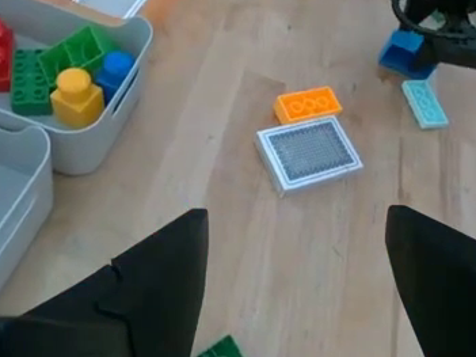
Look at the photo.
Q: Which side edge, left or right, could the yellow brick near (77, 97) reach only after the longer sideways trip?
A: Right
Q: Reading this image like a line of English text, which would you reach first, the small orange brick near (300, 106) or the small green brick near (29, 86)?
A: The small green brick
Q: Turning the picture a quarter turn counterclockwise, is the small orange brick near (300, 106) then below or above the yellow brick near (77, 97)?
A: Above
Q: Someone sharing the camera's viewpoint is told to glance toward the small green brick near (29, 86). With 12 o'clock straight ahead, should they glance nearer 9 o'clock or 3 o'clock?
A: 9 o'clock
